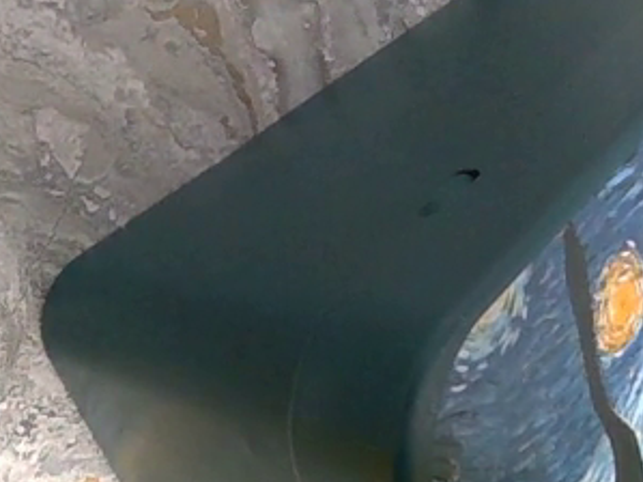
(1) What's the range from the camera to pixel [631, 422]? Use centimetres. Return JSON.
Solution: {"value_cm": 10.4}
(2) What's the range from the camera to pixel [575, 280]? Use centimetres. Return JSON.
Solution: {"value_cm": 9.0}
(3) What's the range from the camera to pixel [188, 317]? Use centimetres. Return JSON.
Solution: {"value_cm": 9.8}
